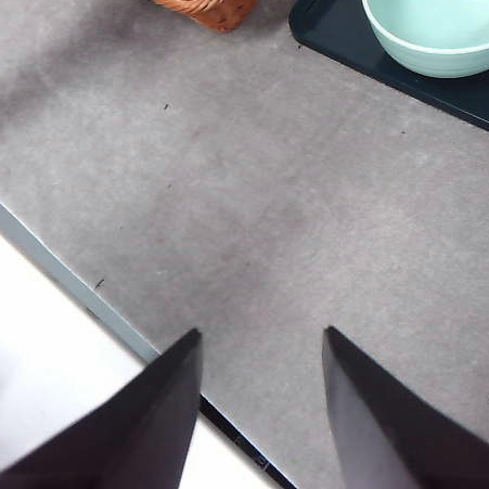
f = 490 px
A card covers exactly one half of the image, left or right. Which half must it be if the part of the teal bowl located at (445, 22) is hidden?
Right
In standard image coordinates, is the x value of the teal bowl located at (445, 22) less than half the image width?
No
